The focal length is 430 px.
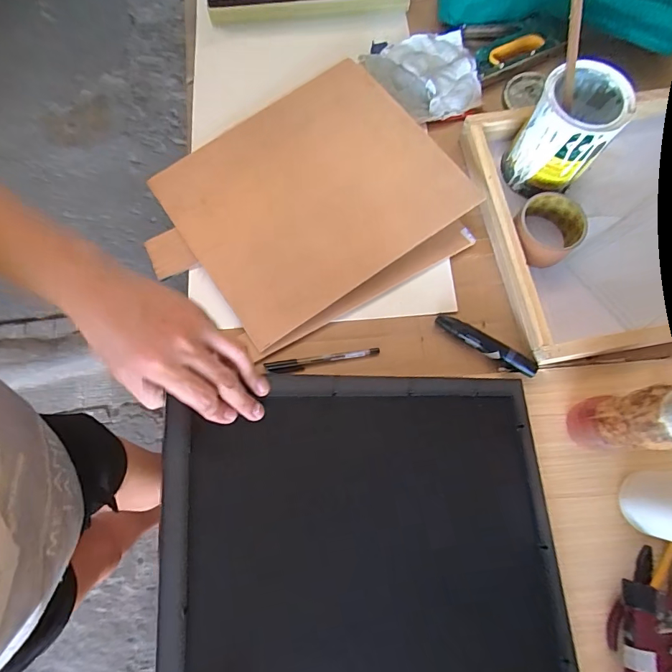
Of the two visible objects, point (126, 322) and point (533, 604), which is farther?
point (533, 604)

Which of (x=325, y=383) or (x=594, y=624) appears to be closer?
(x=325, y=383)

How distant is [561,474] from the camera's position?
1.654 feet

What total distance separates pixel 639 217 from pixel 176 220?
63.5 cm

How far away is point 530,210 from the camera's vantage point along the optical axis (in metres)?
0.601

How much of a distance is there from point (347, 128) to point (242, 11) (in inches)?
11.65

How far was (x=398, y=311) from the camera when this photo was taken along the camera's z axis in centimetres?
56.9

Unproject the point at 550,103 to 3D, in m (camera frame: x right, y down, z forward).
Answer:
(0.256, -0.278, 0.513)

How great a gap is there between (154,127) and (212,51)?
1027mm

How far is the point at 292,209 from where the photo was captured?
55.9 cm

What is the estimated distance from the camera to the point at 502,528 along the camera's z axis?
0.455 meters

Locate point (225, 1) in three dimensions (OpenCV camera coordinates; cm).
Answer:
(-17.4, -52.9, 68.1)

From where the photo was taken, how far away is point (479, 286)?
58.1 centimetres

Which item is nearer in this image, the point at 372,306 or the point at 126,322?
the point at 126,322

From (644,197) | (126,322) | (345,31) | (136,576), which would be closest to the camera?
(126,322)

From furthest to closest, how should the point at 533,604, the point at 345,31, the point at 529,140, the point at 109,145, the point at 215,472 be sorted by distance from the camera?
the point at 109,145 → the point at 345,31 → the point at 529,140 → the point at 533,604 → the point at 215,472

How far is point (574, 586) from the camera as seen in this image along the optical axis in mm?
469

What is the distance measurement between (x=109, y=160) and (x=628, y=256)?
1678 millimetres

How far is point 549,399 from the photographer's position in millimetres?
529

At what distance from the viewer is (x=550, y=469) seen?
19.92 inches

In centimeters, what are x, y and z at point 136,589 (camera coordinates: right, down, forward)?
(-53.7, 68.0, 115.6)

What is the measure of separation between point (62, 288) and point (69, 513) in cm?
28.6

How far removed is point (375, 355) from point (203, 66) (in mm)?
586
